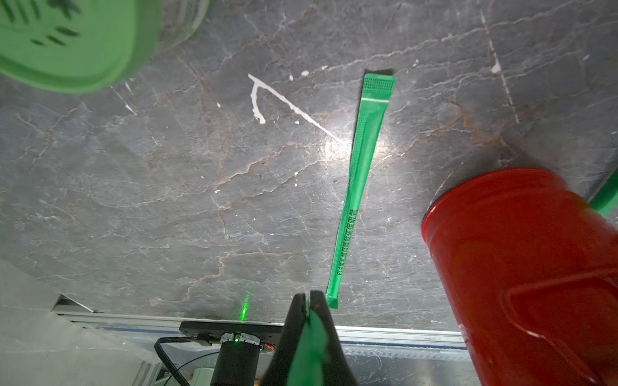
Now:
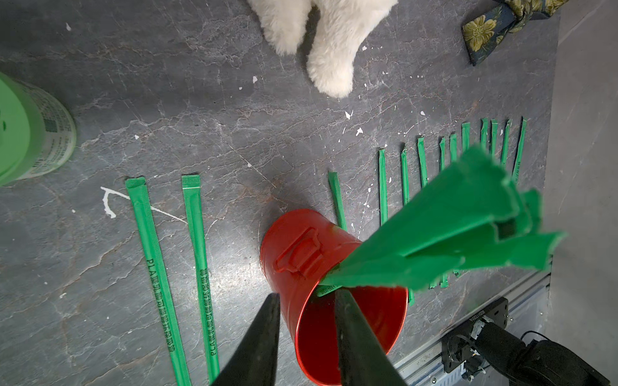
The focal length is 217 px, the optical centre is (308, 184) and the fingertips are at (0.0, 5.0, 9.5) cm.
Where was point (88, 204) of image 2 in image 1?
[234, 99]
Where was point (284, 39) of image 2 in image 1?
out of view
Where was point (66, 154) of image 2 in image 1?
[201, 9]
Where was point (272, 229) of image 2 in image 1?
[467, 189]
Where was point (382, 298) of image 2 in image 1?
out of view
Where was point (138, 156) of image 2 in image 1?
[304, 23]
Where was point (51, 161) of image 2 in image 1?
[183, 26]
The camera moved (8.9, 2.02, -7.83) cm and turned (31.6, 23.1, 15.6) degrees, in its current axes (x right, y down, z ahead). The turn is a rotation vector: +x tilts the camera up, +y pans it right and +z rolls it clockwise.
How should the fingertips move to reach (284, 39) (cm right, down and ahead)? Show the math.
Same point in image 1: out of view, so can't triangulate
Depth: about 19.8 cm
Right of the camera: about -2.2 cm
Down from the camera: about -12.5 cm
Offset = (right, down, depth) - fingertips = (-2.2, -12.5, 19.8) - (0.0, 5.0, 9.5) = (-2.2, -17.5, 10.3) cm
Would closing now pinch that exact spot? no
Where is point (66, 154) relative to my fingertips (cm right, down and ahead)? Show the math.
Same point in image 1: (201, 9)
Lens distortion: small, but non-square pixels can throw off triangulation
Depth: about 15.5 cm
Right of the camera: about -17.4 cm
Down from the camera: about -2.0 cm
Offset = (right, down, depth) - fingertips = (-17.4, -2.0, 15.5) - (0.0, 5.0, 9.5) = (-17.4, -7.0, 6.0) cm
Would closing now pinch that exact spot? no
